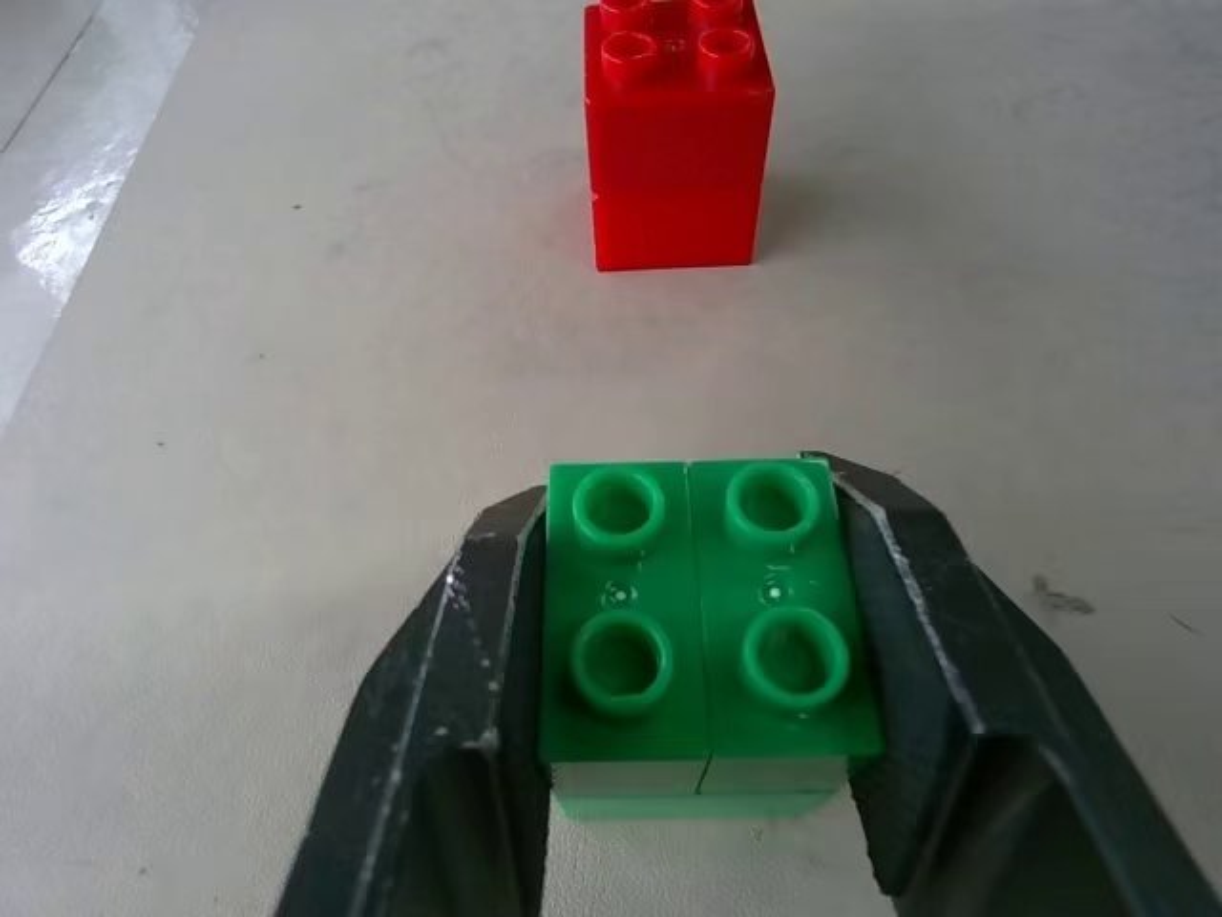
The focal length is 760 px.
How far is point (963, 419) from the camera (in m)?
0.118
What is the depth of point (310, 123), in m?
0.170
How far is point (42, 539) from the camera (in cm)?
11.5
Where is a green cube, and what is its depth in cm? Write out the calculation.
Location: (690, 610)
Endpoints: (705, 463), (714, 817)
Apparent span = sqrt((714 - 705)^2 + (817 - 463)^2) = 354 px
Actual span ≈ 3.7 cm
Distance from the camera = focal length * actual span / apparent span = 760 * 3.7 / 354 = 7.9 cm
